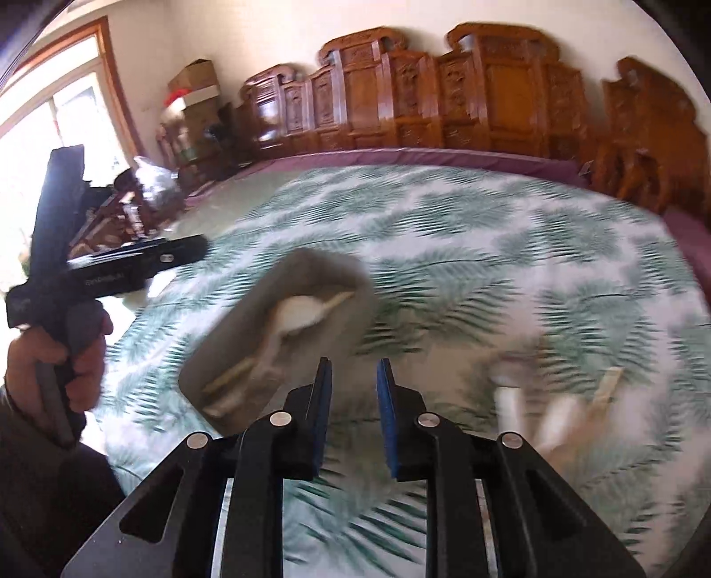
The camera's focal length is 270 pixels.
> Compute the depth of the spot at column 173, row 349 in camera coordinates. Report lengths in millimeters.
The estimated depth of the spot at column 173, row 349 from the camera is 315 mm.
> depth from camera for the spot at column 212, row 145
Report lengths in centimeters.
Along the camera's viewing axis, the spot at column 212, row 145 is 146.6 cm out.
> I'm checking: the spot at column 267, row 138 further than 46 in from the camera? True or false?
true
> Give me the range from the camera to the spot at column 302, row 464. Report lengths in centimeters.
Relative to the camera, the spot at column 302, row 464 sits at a depth of 6.5 cm.
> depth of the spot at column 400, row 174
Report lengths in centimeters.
The distance between the lens and the spot at column 400, row 174 is 56.2 cm.
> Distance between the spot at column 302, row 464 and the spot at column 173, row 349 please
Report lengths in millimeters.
In the real scene, the spot at column 302, row 464 and the spot at column 173, row 349 are separated by 343 mm, point to point.
